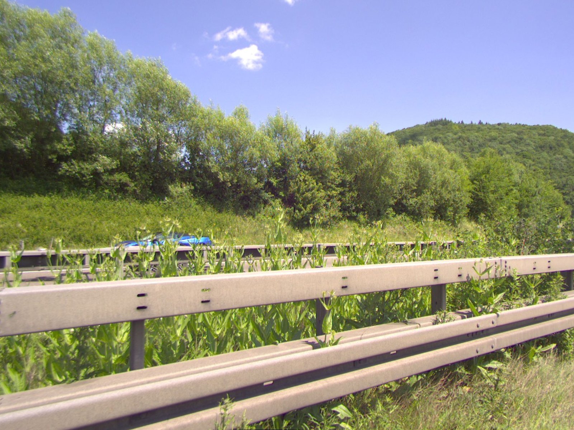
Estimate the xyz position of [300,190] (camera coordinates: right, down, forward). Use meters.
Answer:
(1.05, -1.98, 29.44)

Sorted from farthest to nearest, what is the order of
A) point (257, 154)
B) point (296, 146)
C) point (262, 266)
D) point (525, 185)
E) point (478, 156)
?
point (478, 156)
point (525, 185)
point (296, 146)
point (257, 154)
point (262, 266)

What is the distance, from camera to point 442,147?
4379 centimetres

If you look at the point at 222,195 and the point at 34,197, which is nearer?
the point at 34,197

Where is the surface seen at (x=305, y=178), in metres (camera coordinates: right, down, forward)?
(1.50, -2.93, 30.07)

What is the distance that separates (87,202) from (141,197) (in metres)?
3.43

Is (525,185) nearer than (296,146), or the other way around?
(296,146)

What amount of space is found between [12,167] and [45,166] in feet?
5.80

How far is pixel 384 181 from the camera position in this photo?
32.8 metres

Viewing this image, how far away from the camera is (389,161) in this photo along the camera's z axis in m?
33.6

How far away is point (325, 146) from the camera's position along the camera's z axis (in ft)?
117

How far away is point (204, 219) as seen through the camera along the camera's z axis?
24333mm

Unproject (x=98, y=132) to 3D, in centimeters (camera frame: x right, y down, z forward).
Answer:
(-1199, -501, 2195)

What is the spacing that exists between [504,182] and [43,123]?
50603 mm

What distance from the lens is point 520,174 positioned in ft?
166

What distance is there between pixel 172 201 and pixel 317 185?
12.7 meters

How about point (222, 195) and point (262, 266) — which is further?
point (222, 195)

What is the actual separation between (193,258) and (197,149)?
2796cm

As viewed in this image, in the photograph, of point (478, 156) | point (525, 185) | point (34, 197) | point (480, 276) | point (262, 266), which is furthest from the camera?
point (478, 156)

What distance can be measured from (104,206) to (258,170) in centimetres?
1428

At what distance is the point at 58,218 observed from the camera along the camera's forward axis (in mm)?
19465

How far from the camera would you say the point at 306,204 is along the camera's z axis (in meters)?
28.2

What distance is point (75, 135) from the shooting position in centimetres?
2238
